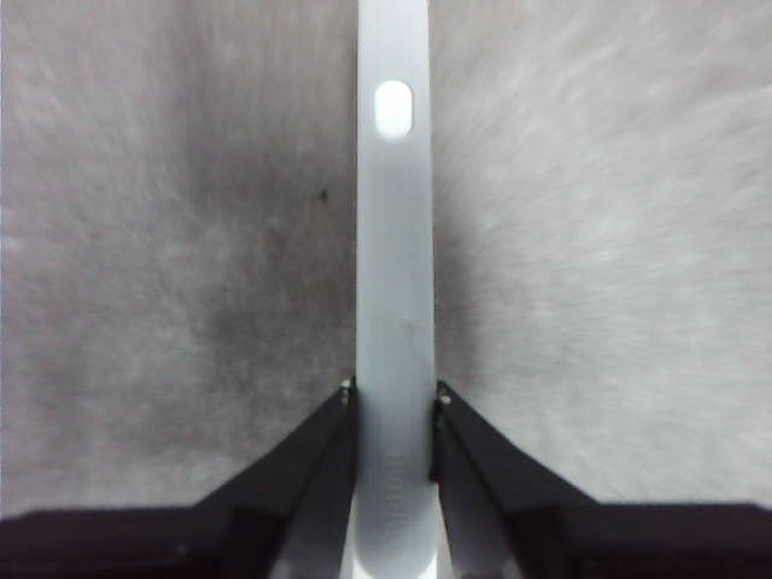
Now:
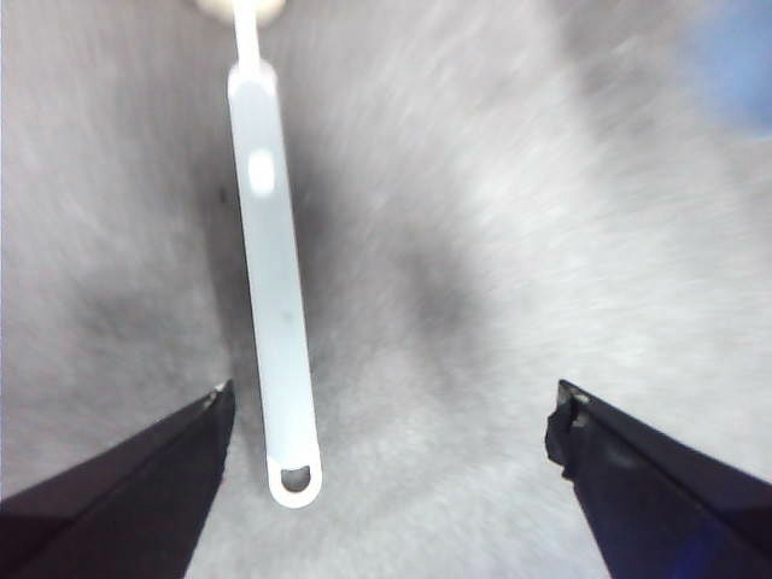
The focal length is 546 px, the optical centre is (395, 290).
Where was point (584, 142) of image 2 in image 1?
[723, 187]
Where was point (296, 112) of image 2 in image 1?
hidden
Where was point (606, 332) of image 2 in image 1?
[729, 406]
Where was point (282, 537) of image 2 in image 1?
out of view
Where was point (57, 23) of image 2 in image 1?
out of view
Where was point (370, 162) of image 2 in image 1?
[484, 179]
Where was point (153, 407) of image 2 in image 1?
[219, 415]
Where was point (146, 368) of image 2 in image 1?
[218, 371]
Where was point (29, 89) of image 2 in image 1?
[141, 59]
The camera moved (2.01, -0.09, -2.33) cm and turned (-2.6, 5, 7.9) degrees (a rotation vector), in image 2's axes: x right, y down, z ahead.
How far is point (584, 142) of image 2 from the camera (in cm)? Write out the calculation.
In image 1: (723, 187)
Lens distortion: small
With the camera's turn undone = (723, 187) rotated by (2.6, -5, -7.9) degrees = (647, 127)
Shift in x = 647 - 584 = 63 px
Pixels from centre = 647 - 395 = 252 px
Depth = (focal length * move right - pixels from centre * move ahead) / shift = (546 * 2.01 - 252 * (-2.33)) / 63 = (1097.46 - (-587.16)) / 63 = 1684.62 / 63 = 26.7 cm
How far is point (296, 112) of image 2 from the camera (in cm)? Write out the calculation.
In image 1: hidden, so can't triangulate
Estimated depth ~ 24.0 cm
